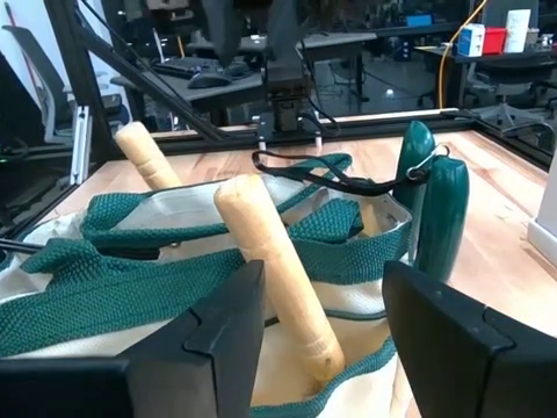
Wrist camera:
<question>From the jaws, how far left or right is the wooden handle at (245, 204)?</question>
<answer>Left 1.0 in.</answer>
